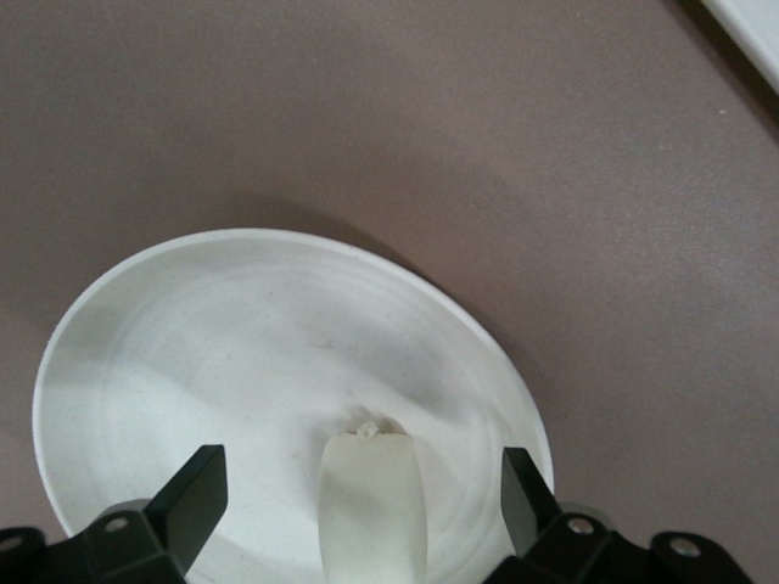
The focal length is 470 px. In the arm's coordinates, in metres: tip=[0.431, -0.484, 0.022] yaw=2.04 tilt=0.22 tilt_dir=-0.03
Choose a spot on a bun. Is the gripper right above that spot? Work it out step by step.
Bun: at (371, 506)
Where the gripper would land: (366, 464)
Error right in the image: about 0.003 m
Error up in the image: about -0.009 m
Image right, in the arm's axes = (cos(yaw), sin(yaw)) = (cos(2.04), sin(2.04)) = (-0.452, 0.892)
Image up, in the arm's axes = (-sin(yaw), cos(yaw)) = (-0.892, -0.452)
Move = error right * image right + error up * image up = 0.003 * (-0.452, 0.892) + (-0.009) * (-0.892, -0.452) = (0.007, 0.007) m
Target = tip + move = (0.431, -0.484) + (0.007, 0.007) = (0.438, -0.477) m
Distance to move = sqrt(0.007^2 + 0.007^2) = 0.010 m
Lined up (within 0.02 m)? 0.010 < 0.02, so yes
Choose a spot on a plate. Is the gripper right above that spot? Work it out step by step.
Plate: at (245, 354)
Where the gripper would land: (366, 464)
Error right in the image: about -0.049 m
Error up in the image: about 0.034 m
Image right, in the arm's axes = (cos(yaw), sin(yaw)) = (cos(2.04), sin(2.04)) = (-0.452, 0.892)
Image up, in the arm's axes = (-sin(yaw), cos(yaw)) = (-0.892, -0.452)
Move = error right * image right + error up * image up = -0.049 * (-0.452, 0.892) + 0.034 * (-0.892, -0.452) = (-0.008, -0.059) m
Target = tip + move = (0.431, -0.484) + (-0.008, -0.059) = (0.423, -0.543) m
Distance to move = sqrt((-0.008)^2 + (-0.059)^2) = 0.060 m
Lined up (within 0.02 m)? 0.060 >= 0.02, so no
